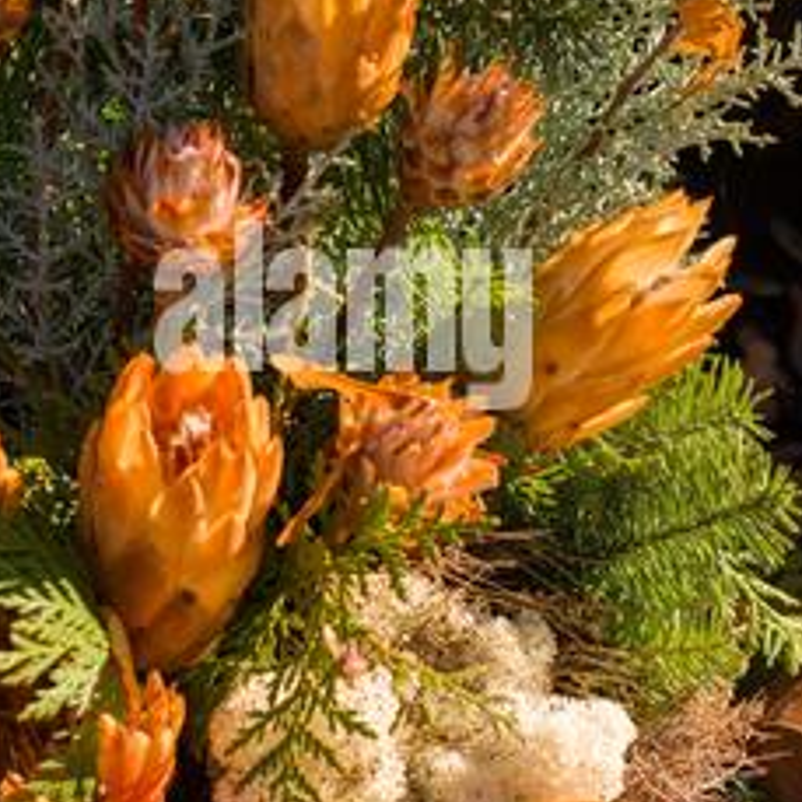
In three-dimensional space, how far apart are the evergreen sprig at pixel (684, 534) and the cedar foliage sprig at pixel (19, 590)? In centimeters, please. Number only. 22.4
In three-dimensional space, how far apart are the surface at (393, 8) and the surface at (436, 155)? In centimeters, please. Number only. 4.6
In three-dimensional space, how far apart are the surface at (660, 558) and the surface at (625, 499)? In centimeters, please. Number only. 2.2
Say the depth of the cedar foliage sprig at pixel (19, 590). In centimeters, please. Number only. 96.8
In this picture, how far from the camera is the evergreen sprig at pixel (684, 534)? In centimeters, please. Number only. 109.7
Please tell me the depth of the surface at (625, 499) as seen from the camera. In centimeters, please. Number only. 110.9
Could you estimate how far the surface at (660, 558) is from the camera? In centimeters, please. Number only. 109.8
How far is the surface at (436, 155) from where the picture was taken? In centimeters, please. Number only. 100.6
